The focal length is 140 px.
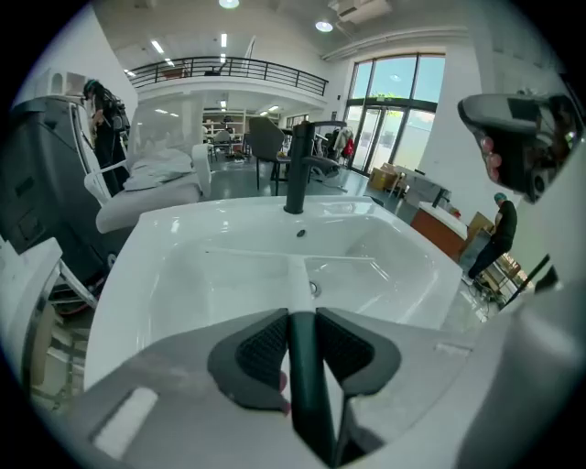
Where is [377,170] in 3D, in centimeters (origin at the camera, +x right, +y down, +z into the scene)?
(196.8, -166.1, 288.7)

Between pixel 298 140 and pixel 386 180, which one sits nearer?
pixel 298 140

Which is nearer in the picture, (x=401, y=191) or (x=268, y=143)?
(x=268, y=143)

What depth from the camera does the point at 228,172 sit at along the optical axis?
218.9cm

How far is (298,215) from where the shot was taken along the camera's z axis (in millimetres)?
302

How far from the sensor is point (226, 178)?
6.390ft

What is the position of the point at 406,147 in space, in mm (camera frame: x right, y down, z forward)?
(2849, -2359, 2620)

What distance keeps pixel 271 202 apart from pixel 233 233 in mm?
120

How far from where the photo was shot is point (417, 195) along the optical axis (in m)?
2.380

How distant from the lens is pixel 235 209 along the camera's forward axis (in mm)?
275

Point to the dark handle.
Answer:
[309, 389]

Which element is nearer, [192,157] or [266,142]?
[192,157]

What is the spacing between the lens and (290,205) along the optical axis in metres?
0.297

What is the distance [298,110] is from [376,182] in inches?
188.27

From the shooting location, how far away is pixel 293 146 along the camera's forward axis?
229 mm

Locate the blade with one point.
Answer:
[274,256]

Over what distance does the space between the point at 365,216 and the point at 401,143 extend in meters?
4.272

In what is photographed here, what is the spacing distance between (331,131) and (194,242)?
590.2 cm

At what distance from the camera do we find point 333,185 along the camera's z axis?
250.5 centimetres
